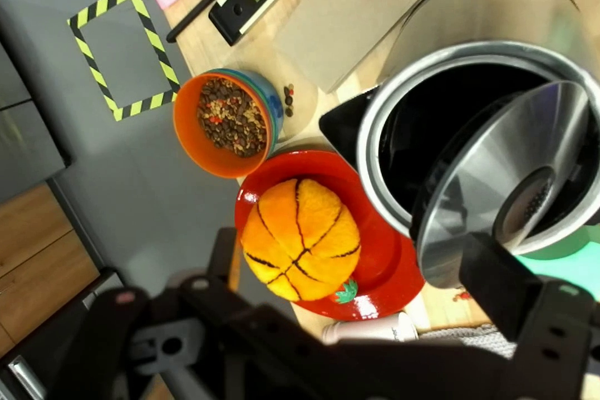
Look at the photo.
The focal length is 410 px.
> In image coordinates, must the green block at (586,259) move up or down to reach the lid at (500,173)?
up
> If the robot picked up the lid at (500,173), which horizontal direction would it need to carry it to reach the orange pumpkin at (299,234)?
left
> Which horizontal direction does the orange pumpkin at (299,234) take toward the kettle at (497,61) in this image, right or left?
right
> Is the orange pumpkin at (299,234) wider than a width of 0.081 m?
yes
